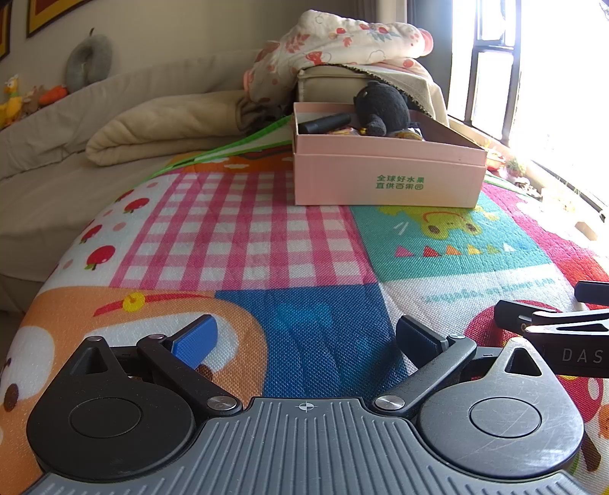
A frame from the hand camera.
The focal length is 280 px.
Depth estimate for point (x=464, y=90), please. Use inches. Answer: About 102.0 in
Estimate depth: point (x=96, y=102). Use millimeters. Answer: About 811 mm
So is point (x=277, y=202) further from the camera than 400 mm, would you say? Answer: No
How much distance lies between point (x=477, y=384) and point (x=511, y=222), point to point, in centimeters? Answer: About 27.3 cm
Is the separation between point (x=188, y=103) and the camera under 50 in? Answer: Yes
